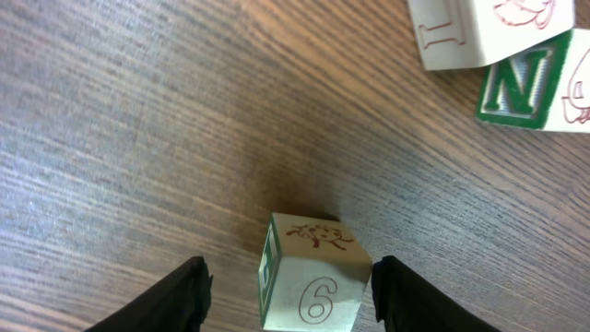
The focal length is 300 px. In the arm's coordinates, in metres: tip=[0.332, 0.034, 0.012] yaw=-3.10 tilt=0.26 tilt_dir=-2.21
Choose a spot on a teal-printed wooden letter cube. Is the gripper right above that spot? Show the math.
Teal-printed wooden letter cube: pixel (316, 264)
Going straight down, the gripper lands at: (292, 272)
Offset right in the image: about 0.006 m
Offset up in the image: about 0.006 m
Image right, in the arm's axes = (cos(yaw), sin(yaw)) = (cos(-3.10), sin(-3.10)) = (-0.999, -0.042)
Image up, in the arm's axes = (-sin(yaw), cos(yaw)) = (0.042, -0.999)
Move = offset right * image right + offset up * image up = 0.006 * (-0.999, -0.042) + 0.006 * (0.042, -0.999) = (-0.006, -0.006) m
Target = tip + move = (0.332, 0.034) + (-0.006, -0.006) = (0.326, 0.028) m
Length of the move = sqrt((-0.006)^2 + (-0.006)^2) = 0.008 m
Lined up (within 0.02 m)? 0.008 < 0.02, so yes
